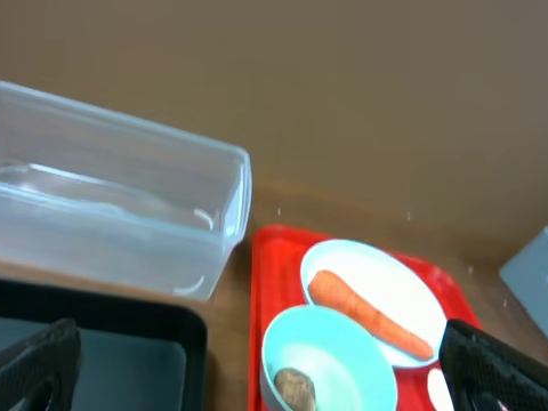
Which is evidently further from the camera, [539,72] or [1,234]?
[539,72]

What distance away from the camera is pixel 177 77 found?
0.55m

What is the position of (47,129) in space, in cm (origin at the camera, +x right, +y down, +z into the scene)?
(-27.3, -9.2, 43.7)

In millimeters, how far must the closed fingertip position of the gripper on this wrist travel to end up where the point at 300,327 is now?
264

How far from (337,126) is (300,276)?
0.934 ft

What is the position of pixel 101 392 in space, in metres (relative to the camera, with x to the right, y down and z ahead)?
(-0.130, 0.140, 0.272)

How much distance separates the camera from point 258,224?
20.04 inches

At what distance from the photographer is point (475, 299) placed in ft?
1.74

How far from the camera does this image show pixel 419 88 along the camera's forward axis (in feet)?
1.86

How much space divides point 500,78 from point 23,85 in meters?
0.72

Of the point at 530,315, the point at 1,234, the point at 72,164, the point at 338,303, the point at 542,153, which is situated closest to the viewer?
the point at 1,234

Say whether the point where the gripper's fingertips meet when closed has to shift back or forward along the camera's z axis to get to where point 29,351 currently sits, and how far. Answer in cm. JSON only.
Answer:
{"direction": "back", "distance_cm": 2.2}

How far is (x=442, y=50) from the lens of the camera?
1.766 feet

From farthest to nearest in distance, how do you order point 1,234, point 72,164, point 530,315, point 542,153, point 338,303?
point 542,153, point 530,315, point 72,164, point 338,303, point 1,234

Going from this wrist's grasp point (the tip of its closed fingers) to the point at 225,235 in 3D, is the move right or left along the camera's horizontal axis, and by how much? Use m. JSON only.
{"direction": "left", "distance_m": 0.039}

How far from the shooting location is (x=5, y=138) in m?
0.44

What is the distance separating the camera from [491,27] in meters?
0.52

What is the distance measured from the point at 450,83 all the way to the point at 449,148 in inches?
4.36

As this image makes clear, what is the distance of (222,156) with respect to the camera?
0.46 meters

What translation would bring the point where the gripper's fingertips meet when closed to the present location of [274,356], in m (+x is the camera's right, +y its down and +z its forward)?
(0.004, 0.098, 0.227)

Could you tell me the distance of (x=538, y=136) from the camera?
615mm

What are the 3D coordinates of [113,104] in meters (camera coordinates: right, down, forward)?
(-0.251, -0.158, 0.571)

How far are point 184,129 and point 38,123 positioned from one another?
214 millimetres

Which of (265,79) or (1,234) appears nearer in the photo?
(1,234)

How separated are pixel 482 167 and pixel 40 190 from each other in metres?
0.67

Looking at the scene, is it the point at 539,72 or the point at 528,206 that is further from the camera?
the point at 528,206

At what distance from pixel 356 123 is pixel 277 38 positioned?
0.593ft
